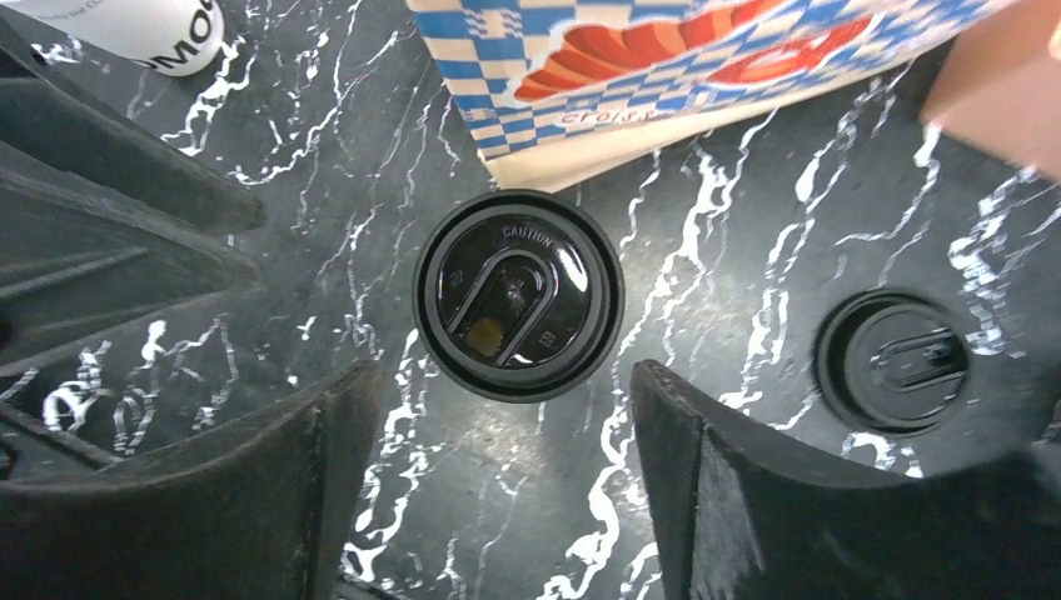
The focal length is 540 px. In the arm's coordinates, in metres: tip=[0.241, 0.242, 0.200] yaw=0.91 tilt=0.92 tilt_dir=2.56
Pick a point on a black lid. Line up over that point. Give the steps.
Black lid: at (517, 294)
Where the gripper would land: (526, 356)
Error right in the image ≈ -0.004 m
Error up in the image ≈ 0.025 m
Image right, in the arm's axes = (cos(yaw), sin(yaw)) = (cos(0.91), sin(0.91)) = (0.614, 0.790)
Image up, in the arm's axes = (-sin(yaw), cos(yaw)) = (-0.790, 0.614)
Move = error right × image right + error up × image up = -0.004 × (0.614, 0.790) + 0.025 × (-0.790, 0.614) = (-0.022, 0.012) m
Target = tip + move = (0.241, 0.242) + (-0.022, 0.012) = (0.219, 0.254) m
Length of the move = √((-0.022)² + 0.012²) = 0.025 m
Lined up before moving (within 0.02 m)? 0.025 ≥ 0.02, so no
